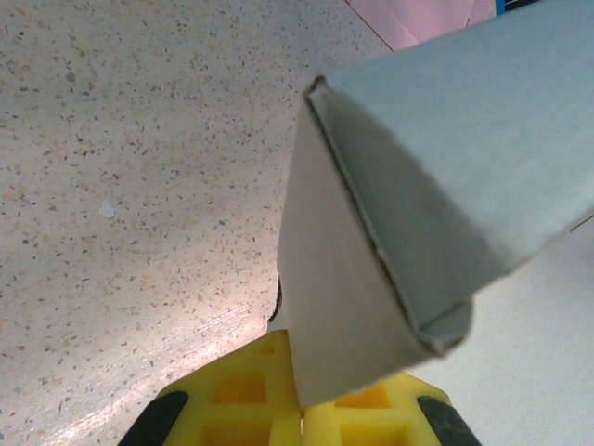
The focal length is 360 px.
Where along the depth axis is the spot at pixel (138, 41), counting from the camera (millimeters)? Approx. 207 millimeters
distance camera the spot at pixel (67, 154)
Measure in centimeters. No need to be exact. Approx. 18 centimeters
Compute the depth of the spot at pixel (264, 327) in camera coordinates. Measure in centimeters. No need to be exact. Approx. 27 centimeters
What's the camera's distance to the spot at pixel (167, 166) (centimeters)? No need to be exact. Approx. 22 centimeters
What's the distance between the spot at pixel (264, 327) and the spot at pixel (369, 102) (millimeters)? Approx. 243 millimeters
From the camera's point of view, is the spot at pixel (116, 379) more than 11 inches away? No
